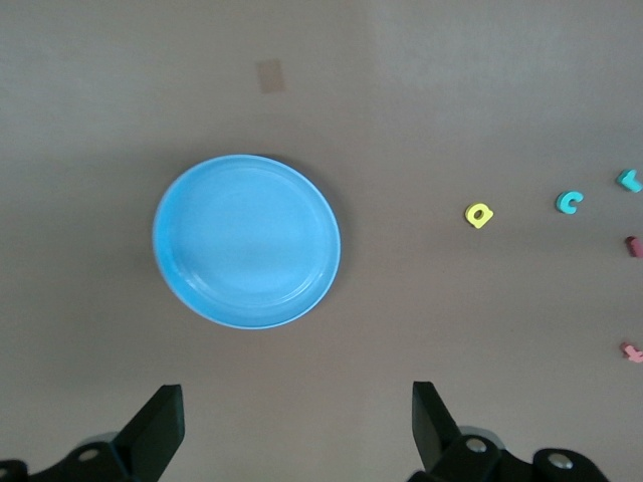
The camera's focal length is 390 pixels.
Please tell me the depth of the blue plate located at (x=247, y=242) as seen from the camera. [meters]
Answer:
0.432 meters.
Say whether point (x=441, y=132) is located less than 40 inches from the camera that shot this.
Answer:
Yes.
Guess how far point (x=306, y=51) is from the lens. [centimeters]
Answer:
37.4 centimeters.
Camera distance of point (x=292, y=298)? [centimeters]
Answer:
45.0 centimeters.
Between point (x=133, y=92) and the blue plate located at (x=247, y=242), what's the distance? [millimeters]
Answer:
188 millimeters.
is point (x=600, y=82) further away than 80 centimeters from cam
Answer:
No.
